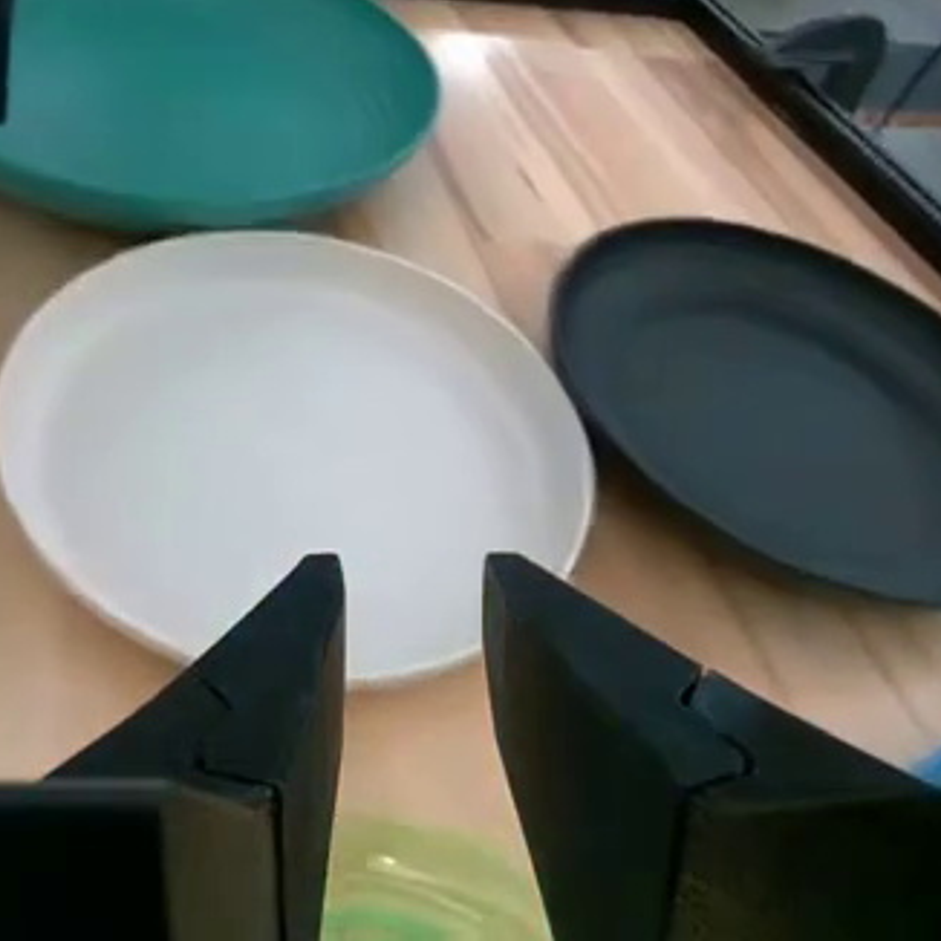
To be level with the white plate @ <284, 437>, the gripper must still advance 0.20 meters.
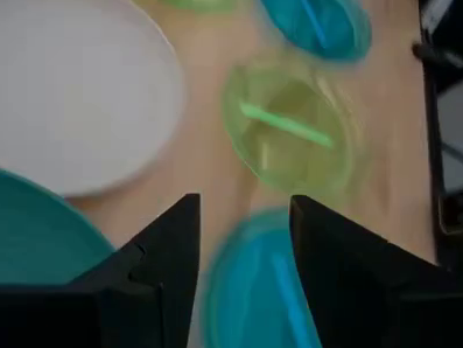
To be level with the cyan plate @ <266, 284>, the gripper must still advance 0.13 meters.
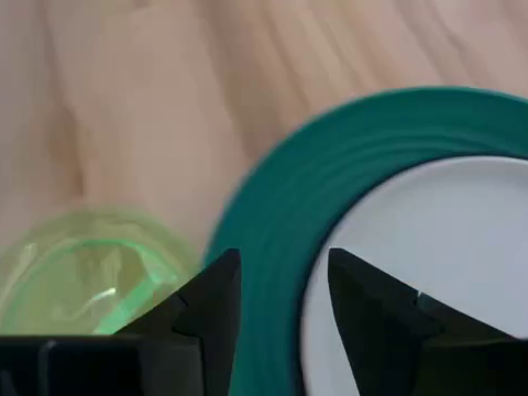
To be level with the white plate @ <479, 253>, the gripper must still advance 0.08 meters.
